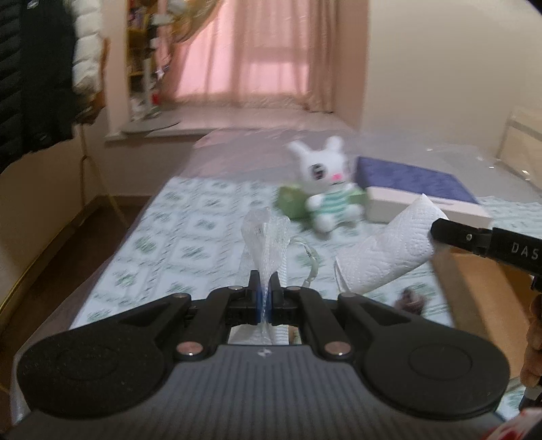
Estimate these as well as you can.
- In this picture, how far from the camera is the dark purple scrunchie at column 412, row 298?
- 11.5 inches.
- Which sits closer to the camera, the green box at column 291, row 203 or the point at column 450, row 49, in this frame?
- The green box at column 291, row 203.
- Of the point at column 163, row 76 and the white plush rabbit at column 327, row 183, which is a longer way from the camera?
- The point at column 163, row 76.
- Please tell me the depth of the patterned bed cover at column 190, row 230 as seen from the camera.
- 18.7 inches.
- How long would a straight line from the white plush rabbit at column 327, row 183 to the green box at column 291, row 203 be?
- 3.6 inches.
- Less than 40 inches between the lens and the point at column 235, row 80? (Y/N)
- N.
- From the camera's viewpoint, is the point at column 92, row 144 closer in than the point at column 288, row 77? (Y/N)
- Y.
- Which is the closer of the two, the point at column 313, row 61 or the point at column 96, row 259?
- The point at column 96, row 259.
